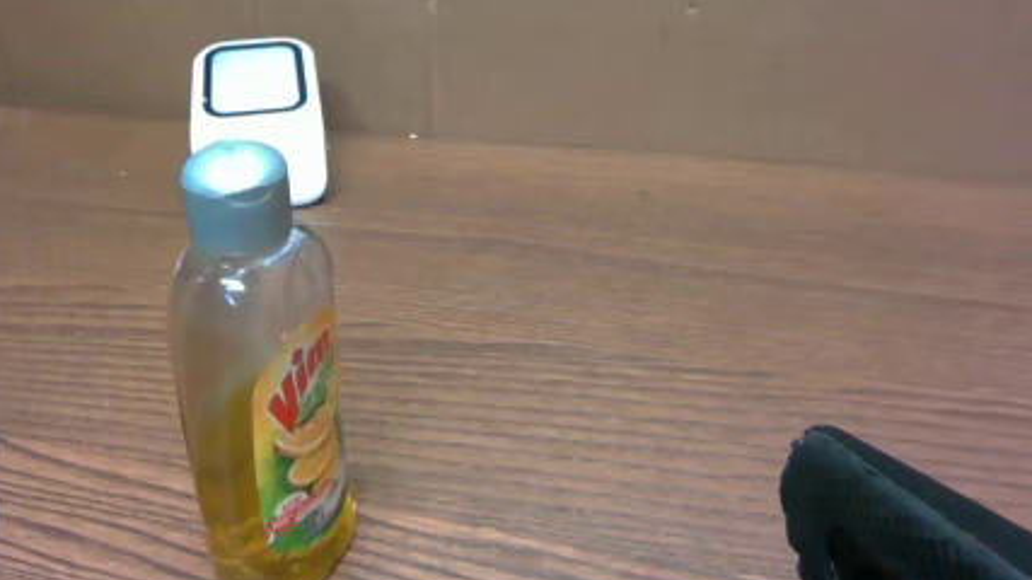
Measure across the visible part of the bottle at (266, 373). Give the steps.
Actual size ~ 5.0 cm
Endpoints: (178, 382), (337, 366)
Size in the image = sqrt((337 - 178)**2 + (382 - 366)**2) = 160 px
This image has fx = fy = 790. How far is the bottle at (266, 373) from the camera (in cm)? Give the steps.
Depth = focal length * actual size / size in the image = 790 * 5.0 / 160 = 24.7 cm
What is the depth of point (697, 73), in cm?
58.0
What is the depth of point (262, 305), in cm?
23.3
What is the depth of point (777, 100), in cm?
57.3
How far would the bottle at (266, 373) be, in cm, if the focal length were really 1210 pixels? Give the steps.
Depth = focal length * actual size / size in the image = 1210 * 5.0 / 160 = 37.8 cm
